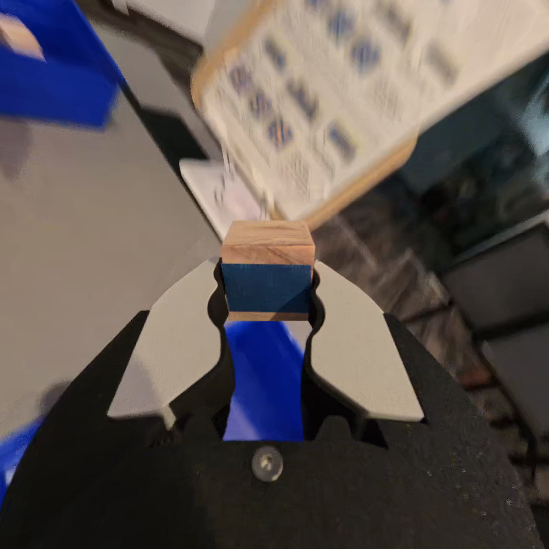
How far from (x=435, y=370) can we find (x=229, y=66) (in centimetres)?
52.1

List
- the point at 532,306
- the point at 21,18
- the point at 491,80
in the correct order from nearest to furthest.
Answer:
1. the point at 491,80
2. the point at 21,18
3. the point at 532,306

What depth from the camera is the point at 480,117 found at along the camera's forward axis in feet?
16.357

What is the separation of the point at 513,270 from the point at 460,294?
14.5 cm

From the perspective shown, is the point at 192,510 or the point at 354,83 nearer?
the point at 192,510

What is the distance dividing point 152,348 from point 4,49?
454 mm

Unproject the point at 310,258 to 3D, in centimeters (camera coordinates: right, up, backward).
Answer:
(1.5, 0.6, -11.0)

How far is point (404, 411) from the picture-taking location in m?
0.061

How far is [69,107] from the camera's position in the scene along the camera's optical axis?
1.303ft

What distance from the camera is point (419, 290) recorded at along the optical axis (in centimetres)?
321.9

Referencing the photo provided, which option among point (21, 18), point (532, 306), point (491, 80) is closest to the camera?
point (491, 80)

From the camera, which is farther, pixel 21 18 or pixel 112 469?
pixel 21 18

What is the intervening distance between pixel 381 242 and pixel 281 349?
324.5 cm

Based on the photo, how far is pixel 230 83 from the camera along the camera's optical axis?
42.9 centimetres

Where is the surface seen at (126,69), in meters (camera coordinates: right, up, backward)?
(-0.338, 0.462, -0.596)

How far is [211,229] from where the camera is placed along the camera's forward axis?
498mm

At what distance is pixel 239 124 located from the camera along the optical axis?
0.424 meters

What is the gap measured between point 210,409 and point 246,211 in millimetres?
546

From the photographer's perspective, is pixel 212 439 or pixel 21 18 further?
pixel 21 18

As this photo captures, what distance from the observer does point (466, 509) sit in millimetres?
44

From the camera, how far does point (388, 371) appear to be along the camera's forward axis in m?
0.071

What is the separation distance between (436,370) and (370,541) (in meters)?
0.047

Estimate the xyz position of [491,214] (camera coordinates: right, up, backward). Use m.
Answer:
(4.003, 1.100, -4.955)
